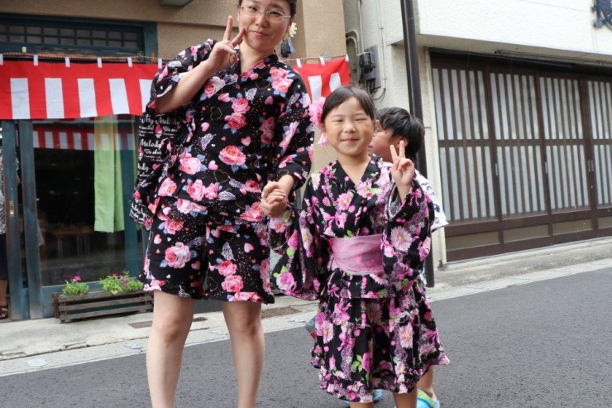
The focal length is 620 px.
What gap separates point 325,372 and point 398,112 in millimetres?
1471

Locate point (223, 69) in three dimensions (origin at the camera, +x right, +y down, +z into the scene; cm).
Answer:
(-34, -55, 255)

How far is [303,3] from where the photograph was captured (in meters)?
8.20

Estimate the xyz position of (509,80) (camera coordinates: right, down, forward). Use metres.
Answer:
(3.35, -2.04, 10.39)

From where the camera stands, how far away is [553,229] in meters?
10.9

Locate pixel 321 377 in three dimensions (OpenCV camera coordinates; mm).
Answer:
(62, 723, 2642)

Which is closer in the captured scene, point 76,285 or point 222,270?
point 222,270

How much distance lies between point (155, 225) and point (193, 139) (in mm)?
386

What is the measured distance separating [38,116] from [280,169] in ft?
15.5

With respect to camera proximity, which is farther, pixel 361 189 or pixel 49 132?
pixel 49 132

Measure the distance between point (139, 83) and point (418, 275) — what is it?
5.09m

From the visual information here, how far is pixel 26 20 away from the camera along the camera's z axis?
6648 millimetres

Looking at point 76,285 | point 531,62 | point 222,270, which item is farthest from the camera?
point 531,62

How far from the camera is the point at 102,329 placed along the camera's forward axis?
595cm

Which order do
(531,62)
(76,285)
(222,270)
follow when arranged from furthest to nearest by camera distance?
1. (531,62)
2. (76,285)
3. (222,270)

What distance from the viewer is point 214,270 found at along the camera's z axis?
8.21 feet

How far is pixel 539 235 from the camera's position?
10662 mm

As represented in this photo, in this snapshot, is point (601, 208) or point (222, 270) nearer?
point (222, 270)

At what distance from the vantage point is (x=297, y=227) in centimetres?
265

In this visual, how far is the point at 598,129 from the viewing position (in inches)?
468

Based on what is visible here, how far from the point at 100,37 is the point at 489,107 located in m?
6.09

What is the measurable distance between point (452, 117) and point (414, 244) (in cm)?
750

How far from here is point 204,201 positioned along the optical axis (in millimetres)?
2470
